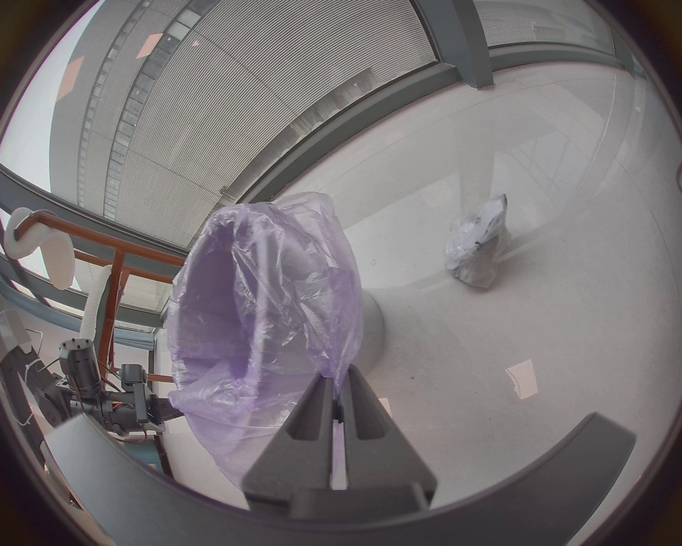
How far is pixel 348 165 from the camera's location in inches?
17.64

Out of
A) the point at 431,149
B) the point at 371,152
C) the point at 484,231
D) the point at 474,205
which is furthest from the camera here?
the point at 371,152

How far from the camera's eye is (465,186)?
26.8 centimetres

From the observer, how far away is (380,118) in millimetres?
428

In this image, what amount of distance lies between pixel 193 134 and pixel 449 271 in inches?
31.52

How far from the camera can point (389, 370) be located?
267 millimetres

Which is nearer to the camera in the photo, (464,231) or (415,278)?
(464,231)

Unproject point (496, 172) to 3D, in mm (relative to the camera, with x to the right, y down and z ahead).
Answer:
(276, -179, 238)

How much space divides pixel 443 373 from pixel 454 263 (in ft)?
0.51

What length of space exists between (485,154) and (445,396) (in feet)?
1.39

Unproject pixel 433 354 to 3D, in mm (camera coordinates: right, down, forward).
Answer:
(136, 117, 239)

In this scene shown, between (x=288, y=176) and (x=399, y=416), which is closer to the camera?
(x=399, y=416)

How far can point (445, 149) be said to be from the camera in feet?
1.00

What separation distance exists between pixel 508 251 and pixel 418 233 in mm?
147

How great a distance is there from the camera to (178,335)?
0.14 metres

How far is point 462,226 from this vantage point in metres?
0.22

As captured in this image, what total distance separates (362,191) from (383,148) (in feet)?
0.45

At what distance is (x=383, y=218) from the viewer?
348 mm

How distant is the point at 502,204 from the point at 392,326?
22.6 cm

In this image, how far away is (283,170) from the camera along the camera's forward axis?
21.47 inches

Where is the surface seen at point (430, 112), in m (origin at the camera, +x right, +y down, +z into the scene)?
(0.231, -0.409, 0.344)

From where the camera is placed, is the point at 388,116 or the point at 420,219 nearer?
the point at 420,219

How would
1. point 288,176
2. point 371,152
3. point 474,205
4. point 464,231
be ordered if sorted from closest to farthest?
point 464,231, point 474,205, point 371,152, point 288,176
